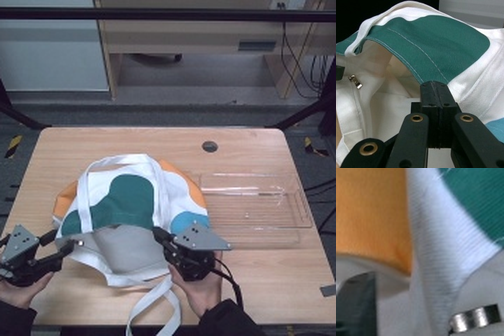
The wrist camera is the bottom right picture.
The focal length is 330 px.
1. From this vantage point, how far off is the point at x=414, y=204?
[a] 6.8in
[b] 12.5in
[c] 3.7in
c
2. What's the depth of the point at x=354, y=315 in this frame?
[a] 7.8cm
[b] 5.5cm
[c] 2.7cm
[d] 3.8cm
a
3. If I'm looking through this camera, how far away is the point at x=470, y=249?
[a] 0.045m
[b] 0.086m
b
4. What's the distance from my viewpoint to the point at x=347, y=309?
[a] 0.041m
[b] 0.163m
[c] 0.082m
c
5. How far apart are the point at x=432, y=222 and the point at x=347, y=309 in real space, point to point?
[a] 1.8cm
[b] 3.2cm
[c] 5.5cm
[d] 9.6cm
b
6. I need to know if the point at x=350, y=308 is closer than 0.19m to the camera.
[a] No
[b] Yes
b
